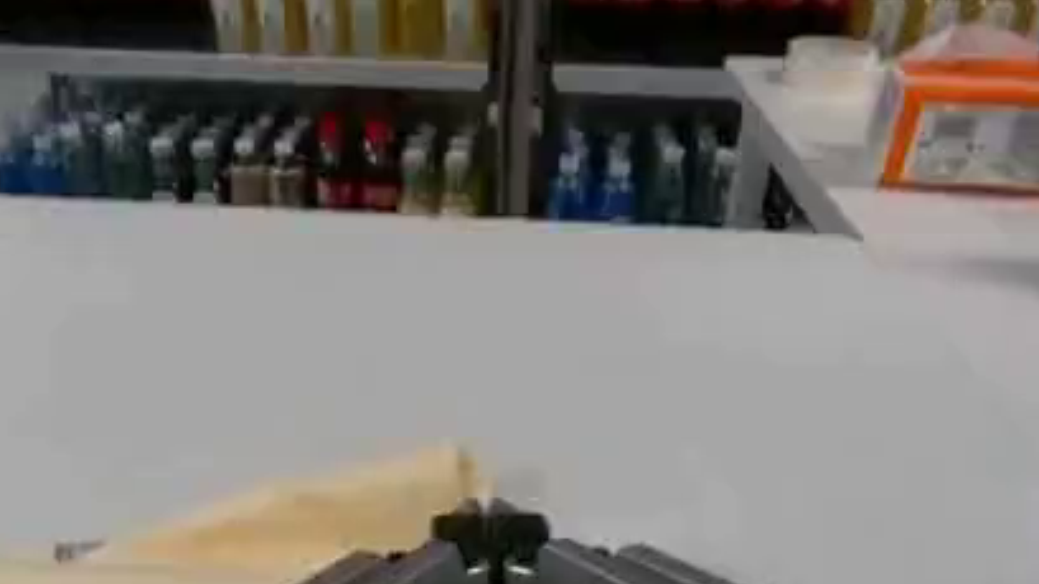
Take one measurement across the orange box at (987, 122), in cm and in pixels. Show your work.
Real size ≈ 10.2 cm
Endpoints: (985, 190), (990, 61)
Size in the image = sqrt((990 - 985)^2 + (190 - 61)^2) = 129 px
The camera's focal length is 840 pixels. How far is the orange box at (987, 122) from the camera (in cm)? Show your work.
Distance from the camera = focal length * real size / size in the image = 840 * 10.2 / 129 = 66.4 cm
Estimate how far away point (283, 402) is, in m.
0.422
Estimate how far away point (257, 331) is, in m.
0.479
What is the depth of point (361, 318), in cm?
49.3
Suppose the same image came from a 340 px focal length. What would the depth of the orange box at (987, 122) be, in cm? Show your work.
Distance from the camera = focal length * real size / size in the image = 340 * 10.2 / 129 = 26.9 cm
